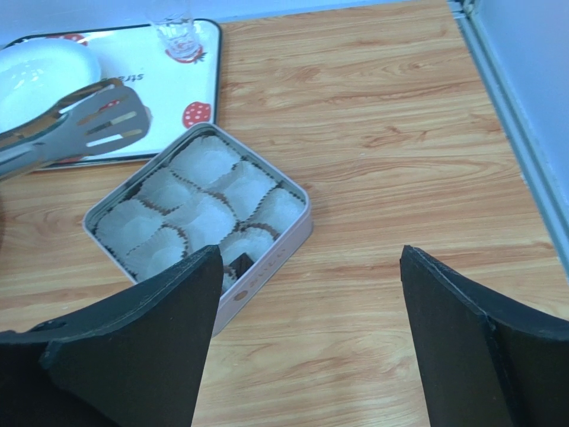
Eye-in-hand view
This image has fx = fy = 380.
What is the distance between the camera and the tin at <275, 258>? 15.7 in
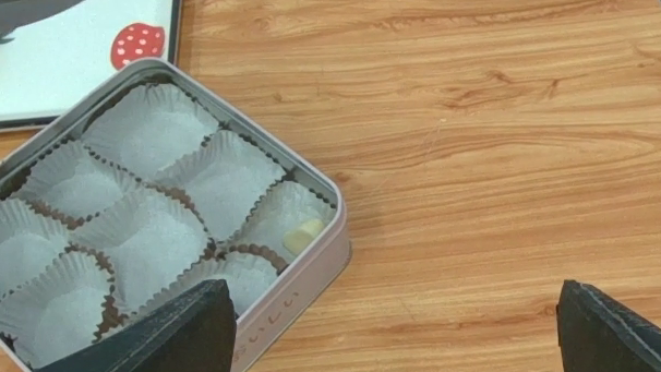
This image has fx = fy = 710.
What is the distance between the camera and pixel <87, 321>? 16.1 in
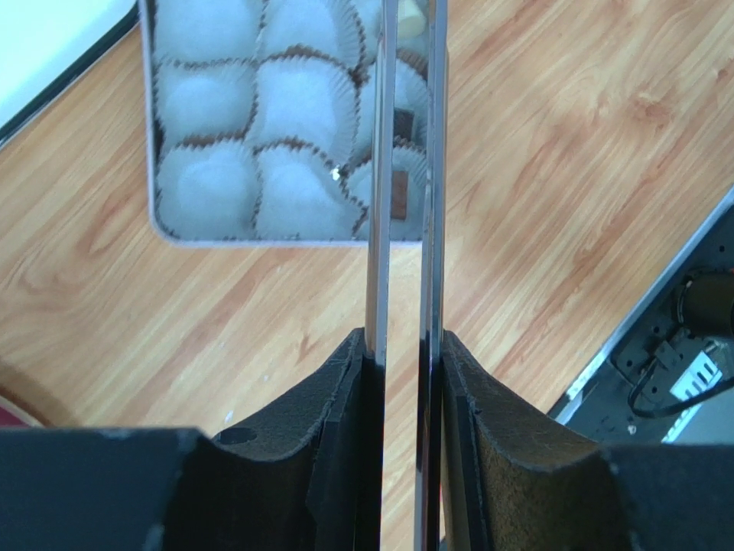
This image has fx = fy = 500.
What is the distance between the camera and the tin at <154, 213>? 11.9 in
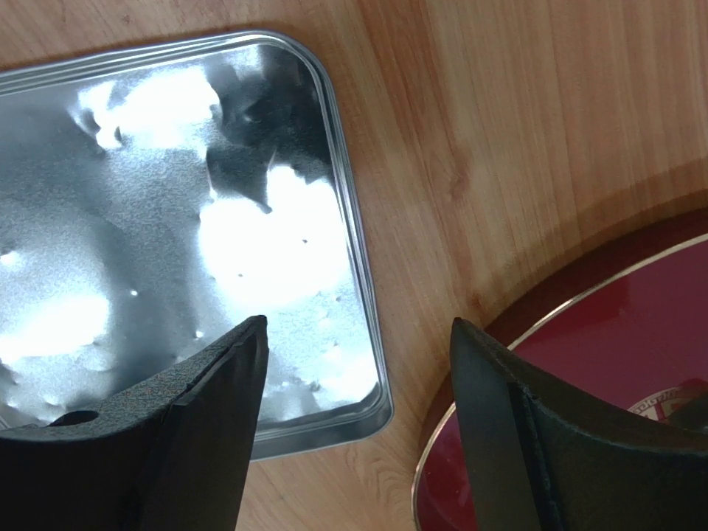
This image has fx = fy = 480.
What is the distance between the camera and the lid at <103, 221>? 6.9 in
